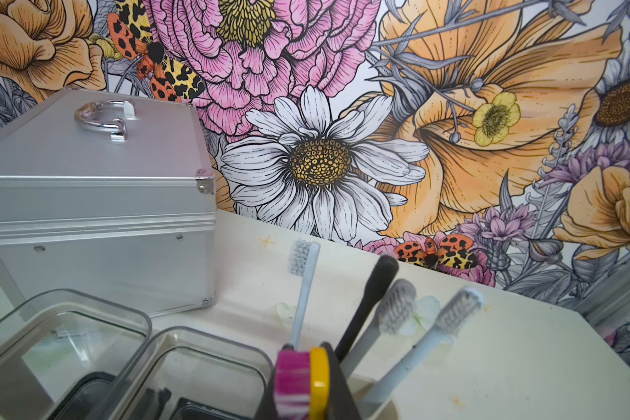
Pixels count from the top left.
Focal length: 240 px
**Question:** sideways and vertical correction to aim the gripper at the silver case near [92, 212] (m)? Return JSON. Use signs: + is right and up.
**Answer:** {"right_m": -0.162, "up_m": 0.010}

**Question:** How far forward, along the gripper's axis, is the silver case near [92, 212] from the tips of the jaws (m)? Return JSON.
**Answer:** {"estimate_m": 0.099}

